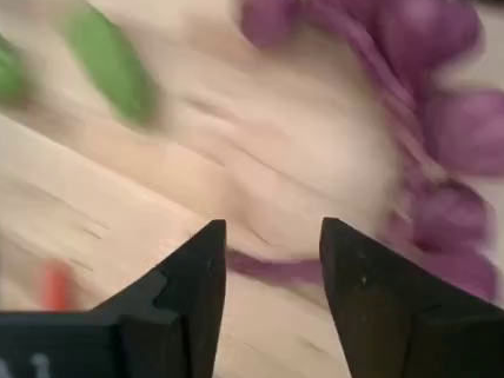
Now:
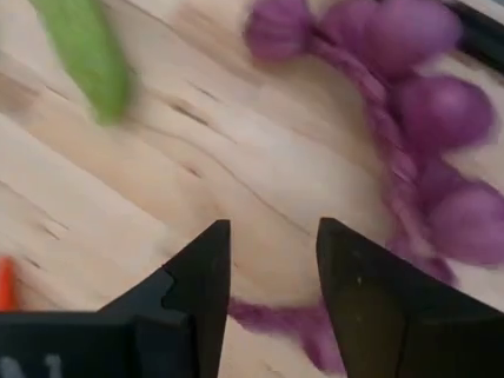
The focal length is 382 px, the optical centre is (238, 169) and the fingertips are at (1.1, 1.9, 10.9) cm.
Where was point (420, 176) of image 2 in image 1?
[422, 105]
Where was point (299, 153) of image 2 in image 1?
[310, 124]
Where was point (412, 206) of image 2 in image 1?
[417, 136]
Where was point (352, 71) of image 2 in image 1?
[340, 30]
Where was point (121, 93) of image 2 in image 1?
[143, 100]
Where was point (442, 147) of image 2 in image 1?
[431, 67]
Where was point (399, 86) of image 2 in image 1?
[382, 24]
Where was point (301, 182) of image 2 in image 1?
[314, 150]
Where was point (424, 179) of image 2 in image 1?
[425, 106]
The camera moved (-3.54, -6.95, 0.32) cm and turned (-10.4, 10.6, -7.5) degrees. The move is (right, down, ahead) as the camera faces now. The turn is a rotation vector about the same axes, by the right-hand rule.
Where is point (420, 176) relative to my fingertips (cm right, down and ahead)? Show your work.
Match in image 1: (422, 105)
Lens distortion: small
Without the rotation = (422, 105) rotated by (10.4, -10.6, 7.5) degrees = (358, 58)
Disparity in y = 58 - 176 = -118 px
Pixels from centre = 58 - 169 = -111 px
Depth = (focal length * move down - pixels from centre * move ahead) / disparity = (382 * (-6.95) - (-111) * 0.32) / (-118) = (-2654.9 - (-35.52)) / (-118) = -2619.38 / (-118) = 22.2 cm
Right of the camera = (x - centre x) * depth / focal length = (420 - 238) * 22.2 / 382 = 10.6 cm
Down from the camera = (y - centre y) * depth / focal length = (176 - 169) * 22.2 / 382 = 0.4 cm
From the fingertips = (right, down, depth) - fingertips = (10.6, 0.4, 22.2) - (1.1, 1.9, 10.9) = (9.5, -1.5, 11.3) cm
Between the fingers? no
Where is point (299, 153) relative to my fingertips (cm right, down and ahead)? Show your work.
Match in image 1: (310, 124)
Lens distortion: small
Without the rotation = (310, 124) rotated by (10.4, -10.6, 7.5) degrees = (250, 58)
Disparity in y = 58 - 153 = -95 px
Pixels from centre = 58 - 169 = -111 px
Depth = (focal length * move down - pixels from centre * move ahead) / disparity = (382 * (-6.95) - (-111) * 0.32) / (-95) = (-2654.9 - (-35.52)) / (-95) = -2619.38 / (-95) = 27.6 cm
Right of the camera = (x - centre x) * depth / focal length = (299 - 238) * 27.6 / 382 = 4.4 cm
Down from the camera = (y - centre y) * depth / focal length = (153 - 169) * 27.6 / 382 = -1.2 cm
From the fingertips = (right, down, depth) - fingertips = (4.4, -1.2, 27.6) - (1.1, 1.9, 10.9) = (3.3, -3.1, 16.7) cm
Between the fingers? no
